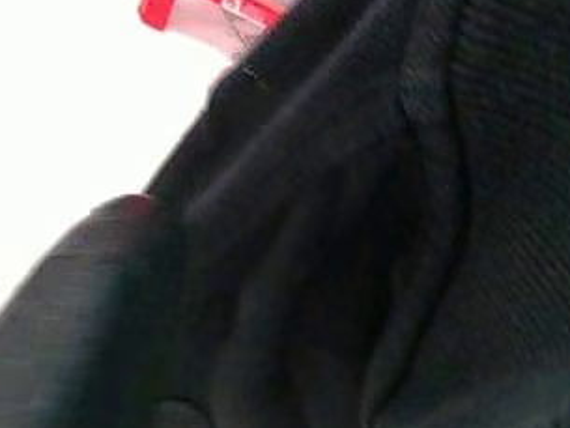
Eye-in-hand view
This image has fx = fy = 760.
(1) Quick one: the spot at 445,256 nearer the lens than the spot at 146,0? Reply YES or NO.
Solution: YES
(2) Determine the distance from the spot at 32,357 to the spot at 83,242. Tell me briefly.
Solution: About 2.1 cm apart.
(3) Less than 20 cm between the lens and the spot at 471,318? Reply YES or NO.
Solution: YES
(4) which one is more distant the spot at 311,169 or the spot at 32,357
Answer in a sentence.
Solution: The spot at 311,169 is further away.
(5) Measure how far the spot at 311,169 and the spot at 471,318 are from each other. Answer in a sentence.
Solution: It's about 3.3 cm.
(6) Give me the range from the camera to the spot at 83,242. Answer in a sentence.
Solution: The spot at 83,242 sits about 8.2 cm away.
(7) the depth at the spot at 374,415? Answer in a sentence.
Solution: Its depth is about 9.7 cm.
